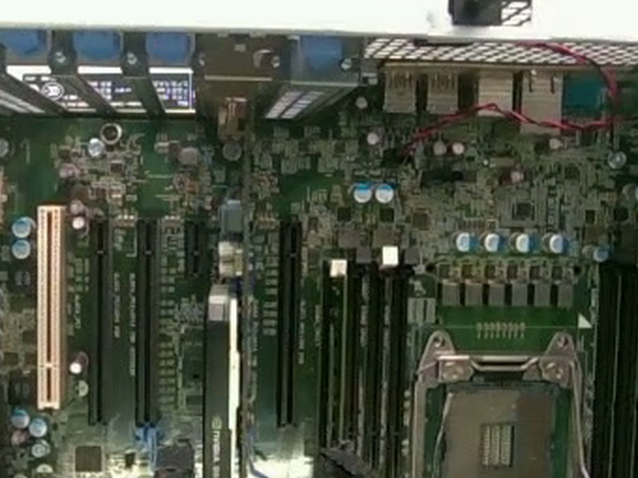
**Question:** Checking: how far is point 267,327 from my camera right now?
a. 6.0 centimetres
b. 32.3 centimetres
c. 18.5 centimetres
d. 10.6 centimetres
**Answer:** b

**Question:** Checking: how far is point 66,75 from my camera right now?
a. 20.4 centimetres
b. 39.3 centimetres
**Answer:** a

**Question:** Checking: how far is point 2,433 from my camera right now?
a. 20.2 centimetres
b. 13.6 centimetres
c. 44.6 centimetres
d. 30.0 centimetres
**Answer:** d

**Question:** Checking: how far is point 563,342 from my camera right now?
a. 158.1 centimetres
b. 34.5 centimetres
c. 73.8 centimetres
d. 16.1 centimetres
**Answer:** b

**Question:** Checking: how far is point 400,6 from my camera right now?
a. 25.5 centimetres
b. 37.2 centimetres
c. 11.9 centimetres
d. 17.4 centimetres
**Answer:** d

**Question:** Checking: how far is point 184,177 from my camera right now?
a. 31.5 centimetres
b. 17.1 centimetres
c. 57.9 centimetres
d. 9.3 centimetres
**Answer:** a

